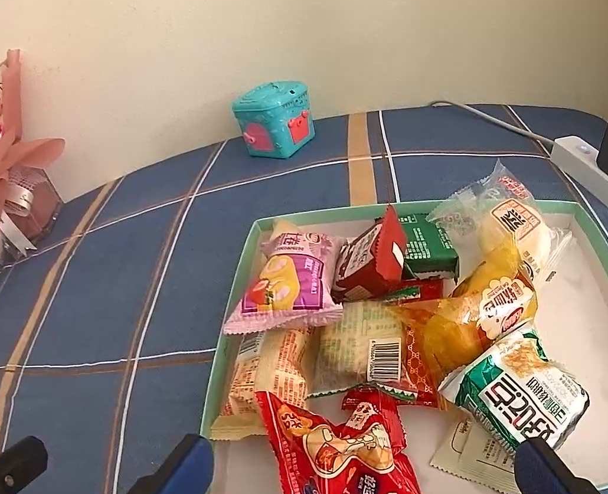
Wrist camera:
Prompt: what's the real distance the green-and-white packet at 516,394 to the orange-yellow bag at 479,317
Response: 45 mm

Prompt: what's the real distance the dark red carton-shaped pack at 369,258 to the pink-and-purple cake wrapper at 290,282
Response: 48 mm

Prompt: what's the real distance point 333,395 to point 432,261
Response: 109 mm

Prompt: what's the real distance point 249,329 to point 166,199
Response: 326 mm

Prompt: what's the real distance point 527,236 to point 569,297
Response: 66 mm

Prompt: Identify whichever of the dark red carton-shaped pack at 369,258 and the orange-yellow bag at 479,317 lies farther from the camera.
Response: the dark red carton-shaped pack

